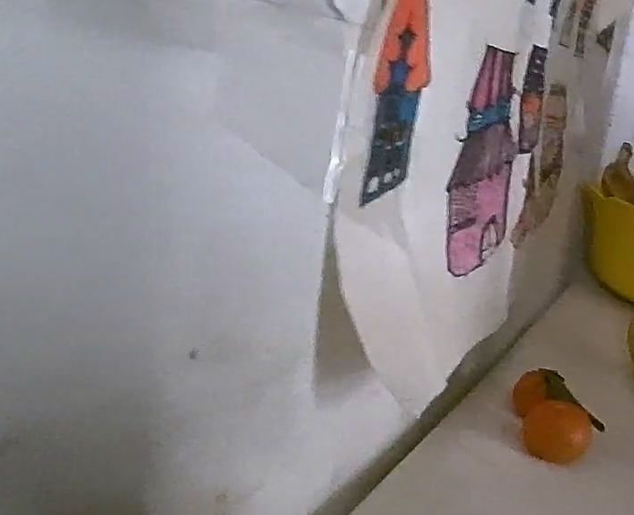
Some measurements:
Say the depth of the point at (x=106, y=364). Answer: ~14.2 cm
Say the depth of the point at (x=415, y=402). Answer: ~23.5 cm
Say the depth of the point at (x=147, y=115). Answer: ~13.8 cm
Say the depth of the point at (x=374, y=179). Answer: ~23.1 cm
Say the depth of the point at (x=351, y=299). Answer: ~22.3 cm
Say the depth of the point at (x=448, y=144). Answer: ~27.8 cm
